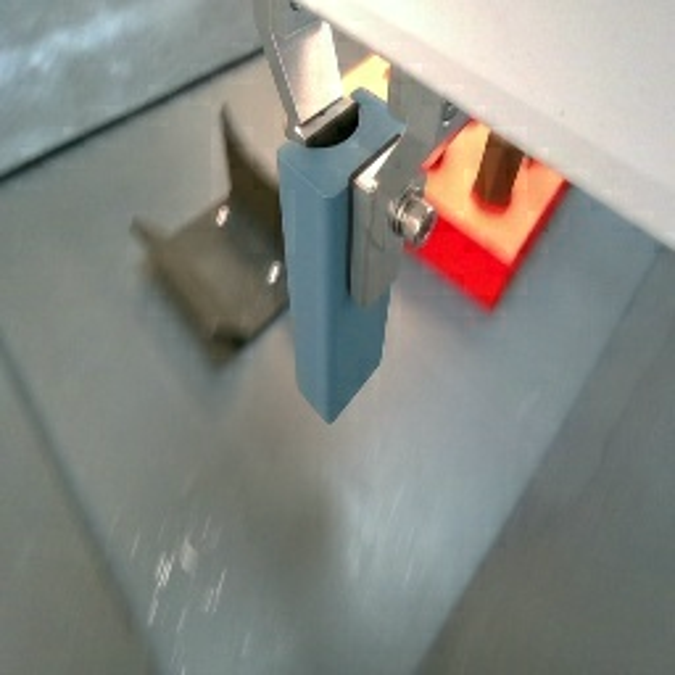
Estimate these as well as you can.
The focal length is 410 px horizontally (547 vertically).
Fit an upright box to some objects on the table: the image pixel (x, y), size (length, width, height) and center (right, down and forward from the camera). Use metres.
black metal bracket: [225, 267], [0.118, 0.107, 0.051], [-0.096, -0.057, 0.347] m

